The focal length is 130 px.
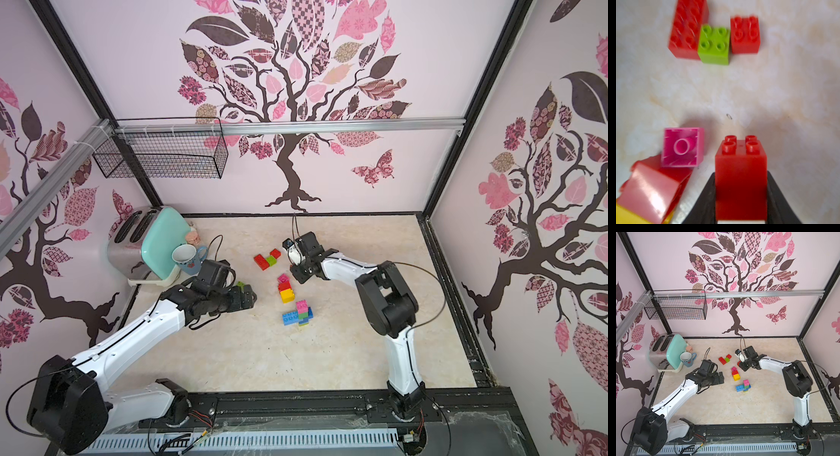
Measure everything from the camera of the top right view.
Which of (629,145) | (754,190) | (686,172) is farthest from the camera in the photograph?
(629,145)

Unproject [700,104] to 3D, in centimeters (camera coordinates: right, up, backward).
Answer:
(-3.1, 0.8, -14.6)

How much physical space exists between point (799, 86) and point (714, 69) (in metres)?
0.104

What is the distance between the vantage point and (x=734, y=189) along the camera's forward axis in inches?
3.10

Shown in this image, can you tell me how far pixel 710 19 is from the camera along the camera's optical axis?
0.519 ft

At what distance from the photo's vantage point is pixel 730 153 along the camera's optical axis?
0.083 meters

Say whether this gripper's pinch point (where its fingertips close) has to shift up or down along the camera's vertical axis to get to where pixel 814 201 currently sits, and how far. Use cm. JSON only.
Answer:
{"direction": "down", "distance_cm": 4.0}

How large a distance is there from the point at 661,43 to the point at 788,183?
207 mm

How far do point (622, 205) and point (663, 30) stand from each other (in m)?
0.169

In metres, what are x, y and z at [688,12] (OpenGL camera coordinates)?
(-0.043, 0.102, -0.139)

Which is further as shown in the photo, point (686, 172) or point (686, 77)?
point (686, 77)

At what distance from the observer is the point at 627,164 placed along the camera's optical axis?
0.471 feet

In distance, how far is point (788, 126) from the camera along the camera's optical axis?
0.136 metres

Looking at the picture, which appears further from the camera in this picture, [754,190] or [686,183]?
[686,183]

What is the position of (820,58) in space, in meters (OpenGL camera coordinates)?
(0.115, 0.062, -0.143)

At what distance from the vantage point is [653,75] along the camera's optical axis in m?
0.154

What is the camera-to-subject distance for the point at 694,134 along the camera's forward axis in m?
0.133

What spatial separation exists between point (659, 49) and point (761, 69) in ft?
0.406

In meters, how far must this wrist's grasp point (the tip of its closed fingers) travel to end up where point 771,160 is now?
0.052

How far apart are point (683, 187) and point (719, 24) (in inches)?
6.92

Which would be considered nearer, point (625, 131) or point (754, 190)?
point (754, 190)

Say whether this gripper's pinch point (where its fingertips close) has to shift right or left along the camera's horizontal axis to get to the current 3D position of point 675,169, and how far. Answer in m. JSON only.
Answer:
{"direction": "left", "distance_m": 0.057}

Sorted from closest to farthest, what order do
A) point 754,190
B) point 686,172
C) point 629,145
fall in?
point 754,190, point 686,172, point 629,145

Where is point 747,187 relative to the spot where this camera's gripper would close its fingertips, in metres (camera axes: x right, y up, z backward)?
(0.001, 0.004, 0.018)

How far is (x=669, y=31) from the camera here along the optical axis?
160 millimetres

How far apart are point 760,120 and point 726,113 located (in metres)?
0.039

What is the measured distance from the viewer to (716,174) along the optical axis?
0.262 feet
